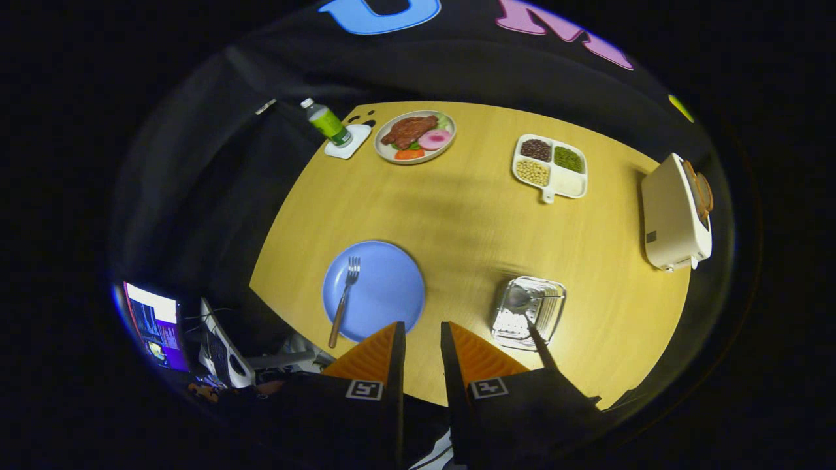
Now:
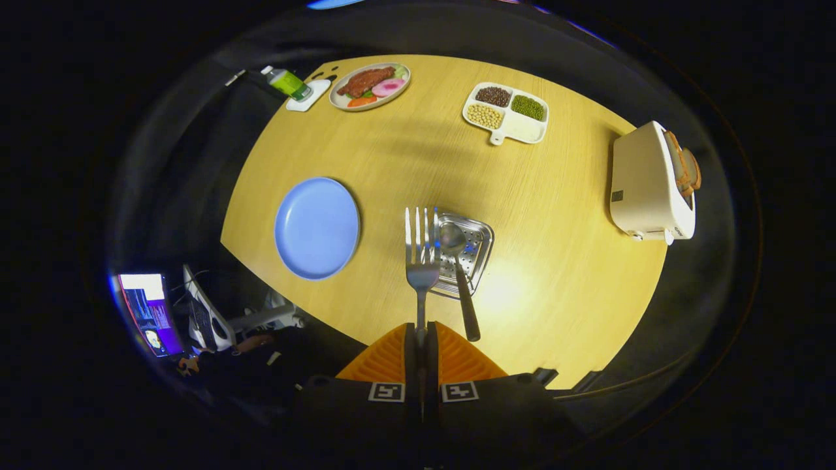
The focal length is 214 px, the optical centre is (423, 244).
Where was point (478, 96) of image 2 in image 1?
[523, 151]
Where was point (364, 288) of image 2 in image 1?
[424, 350]
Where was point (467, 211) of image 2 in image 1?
[528, 271]
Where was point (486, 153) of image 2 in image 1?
[539, 212]
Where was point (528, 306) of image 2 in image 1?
[584, 350]
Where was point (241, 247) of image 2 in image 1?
[274, 299]
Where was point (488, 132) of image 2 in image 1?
[539, 189]
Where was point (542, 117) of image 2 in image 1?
[581, 169]
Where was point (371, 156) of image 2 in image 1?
[427, 215]
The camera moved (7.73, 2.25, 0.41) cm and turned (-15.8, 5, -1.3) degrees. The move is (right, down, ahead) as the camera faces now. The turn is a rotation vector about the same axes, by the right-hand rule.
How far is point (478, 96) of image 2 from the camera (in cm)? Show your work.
In image 1: (523, 151)
Lens distortion: too large to triangulate
Estimated depth ≈ 33.7 cm
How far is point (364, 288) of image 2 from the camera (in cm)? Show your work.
In image 1: (424, 350)
Lens distortion: too large to triangulate
Estimated depth ≈ 37.9 cm
